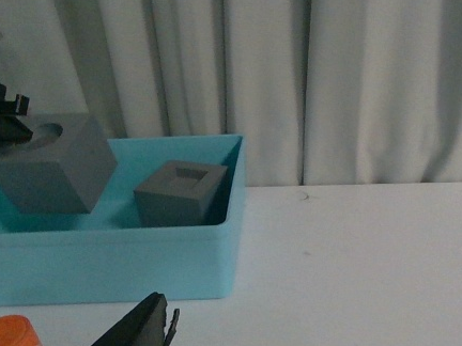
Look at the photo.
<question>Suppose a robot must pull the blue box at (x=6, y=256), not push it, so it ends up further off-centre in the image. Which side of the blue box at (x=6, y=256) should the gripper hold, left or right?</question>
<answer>left</answer>
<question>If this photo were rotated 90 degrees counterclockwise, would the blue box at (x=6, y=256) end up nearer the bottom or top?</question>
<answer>bottom</answer>
